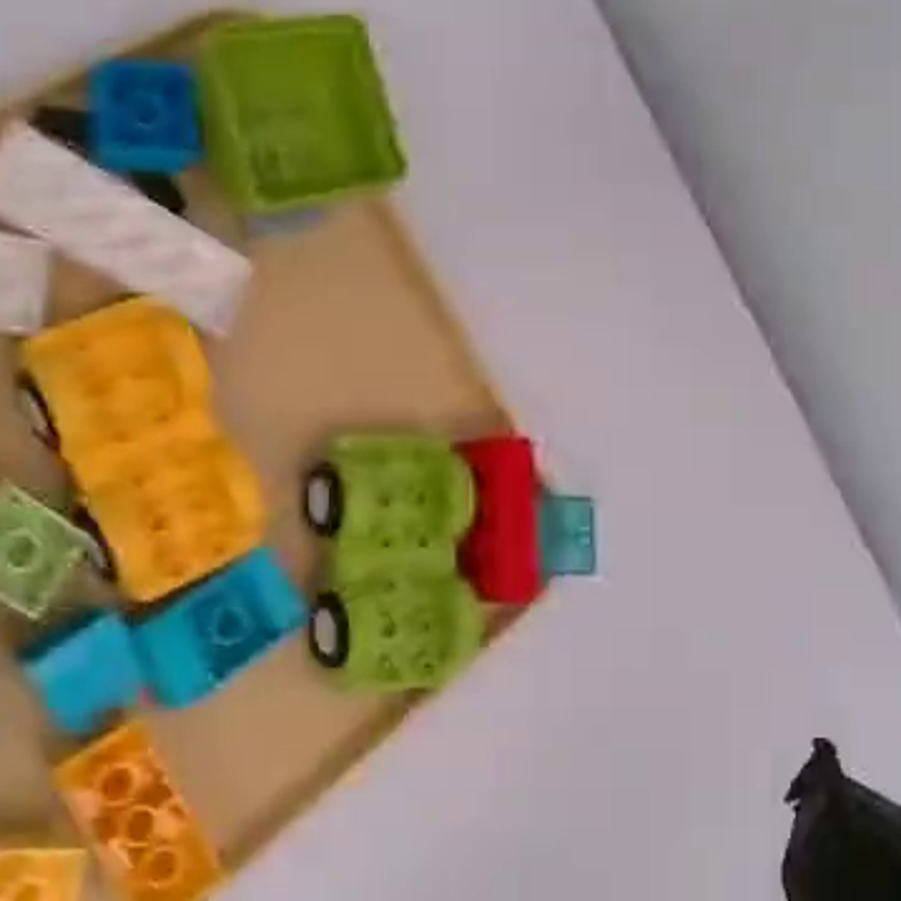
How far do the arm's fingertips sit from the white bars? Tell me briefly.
The gap between the jaw tips and the white bars is about 11.2 in.

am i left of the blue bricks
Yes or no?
no

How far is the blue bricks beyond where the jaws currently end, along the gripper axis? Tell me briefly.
The approach depth from the fingertips to the blue bricks is about 8.4 in.

